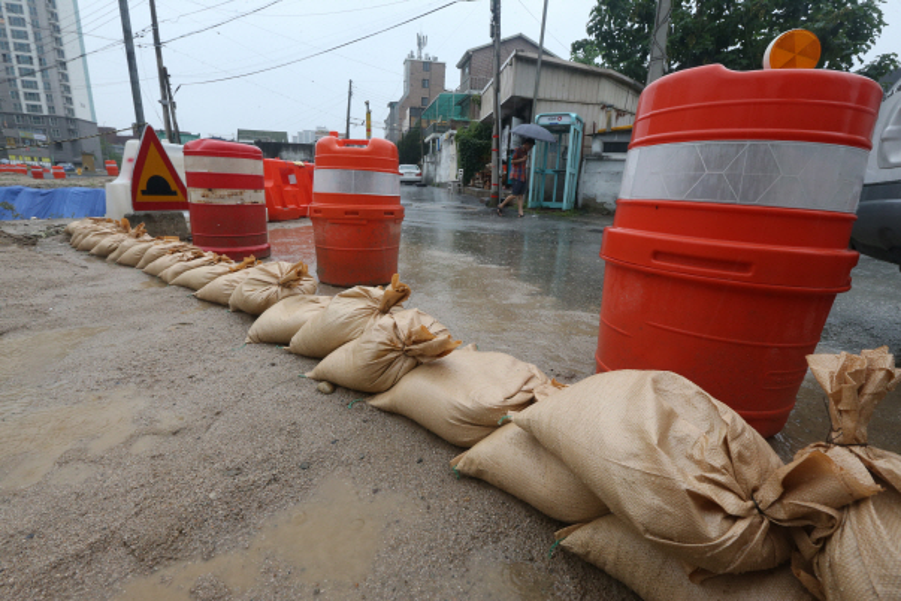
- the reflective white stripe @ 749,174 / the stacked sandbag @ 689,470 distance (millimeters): 630
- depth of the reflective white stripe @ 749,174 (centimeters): 109.4
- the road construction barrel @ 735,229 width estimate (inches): 20.7
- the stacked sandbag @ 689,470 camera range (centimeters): 87.3
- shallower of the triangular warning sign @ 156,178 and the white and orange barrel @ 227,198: white and orange barrel
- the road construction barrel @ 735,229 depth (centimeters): 110.9
